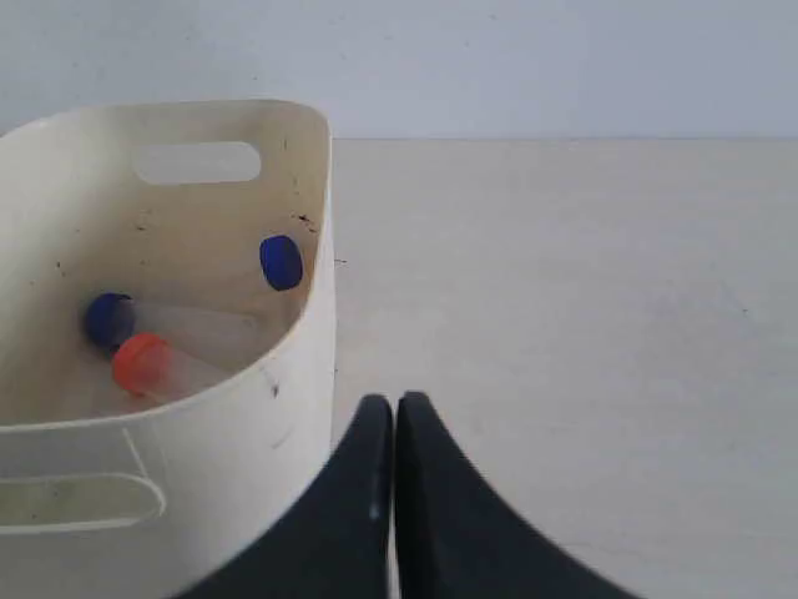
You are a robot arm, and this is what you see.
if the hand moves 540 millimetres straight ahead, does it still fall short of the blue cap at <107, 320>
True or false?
false
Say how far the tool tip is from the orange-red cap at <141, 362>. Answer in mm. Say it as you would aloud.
two hundred eighty-two millimetres
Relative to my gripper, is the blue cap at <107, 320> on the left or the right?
left
